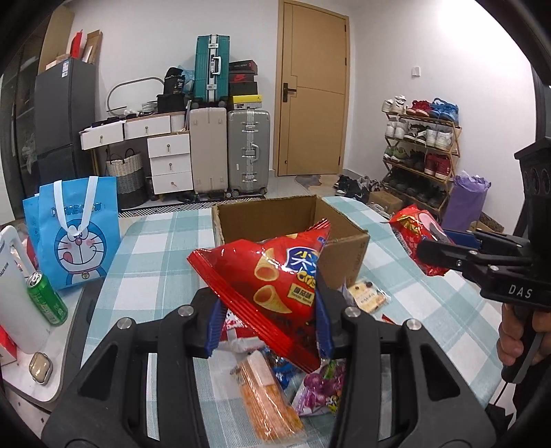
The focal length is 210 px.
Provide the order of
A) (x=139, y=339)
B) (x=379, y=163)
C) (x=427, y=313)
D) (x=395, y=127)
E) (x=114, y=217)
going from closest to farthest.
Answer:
(x=139, y=339) → (x=427, y=313) → (x=114, y=217) → (x=395, y=127) → (x=379, y=163)

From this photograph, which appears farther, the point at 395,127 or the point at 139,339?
the point at 395,127

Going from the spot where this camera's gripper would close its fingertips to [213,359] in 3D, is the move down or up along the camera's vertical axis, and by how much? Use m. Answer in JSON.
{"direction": "down", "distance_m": 0.140}

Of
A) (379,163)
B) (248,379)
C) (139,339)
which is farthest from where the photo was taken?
(379,163)

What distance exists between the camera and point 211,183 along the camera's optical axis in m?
1.872

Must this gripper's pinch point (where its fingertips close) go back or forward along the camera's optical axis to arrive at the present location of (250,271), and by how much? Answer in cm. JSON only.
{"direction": "back", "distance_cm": 4.1}

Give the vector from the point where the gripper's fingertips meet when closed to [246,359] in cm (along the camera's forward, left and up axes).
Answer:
(4.3, 2.3, -10.7)

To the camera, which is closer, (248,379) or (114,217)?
(248,379)

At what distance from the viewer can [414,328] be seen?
61 millimetres

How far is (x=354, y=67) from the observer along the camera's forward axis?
2334mm

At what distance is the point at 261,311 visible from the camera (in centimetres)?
8.7

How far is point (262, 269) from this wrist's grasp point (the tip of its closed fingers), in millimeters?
41

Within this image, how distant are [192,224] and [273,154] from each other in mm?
2228

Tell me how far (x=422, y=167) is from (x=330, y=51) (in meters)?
2.011

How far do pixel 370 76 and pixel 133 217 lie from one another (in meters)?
3.153

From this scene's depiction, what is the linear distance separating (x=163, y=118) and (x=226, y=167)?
0.732m

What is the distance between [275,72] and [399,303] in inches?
102.07

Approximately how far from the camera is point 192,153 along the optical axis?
66.31 inches

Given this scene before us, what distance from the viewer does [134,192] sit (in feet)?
5.411

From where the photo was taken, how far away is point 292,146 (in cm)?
262.0

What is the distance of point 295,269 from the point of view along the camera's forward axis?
0.319ft

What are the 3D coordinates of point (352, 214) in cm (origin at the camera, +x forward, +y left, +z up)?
(59.2, -24.5, 0.6)

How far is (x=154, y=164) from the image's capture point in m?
1.614

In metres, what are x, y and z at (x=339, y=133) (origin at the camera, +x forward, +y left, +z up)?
(2.762, -1.009, 1.190)

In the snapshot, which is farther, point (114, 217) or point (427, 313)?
point (114, 217)

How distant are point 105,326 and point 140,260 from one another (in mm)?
171

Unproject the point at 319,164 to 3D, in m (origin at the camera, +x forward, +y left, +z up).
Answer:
(2.868, -0.698, 0.726)
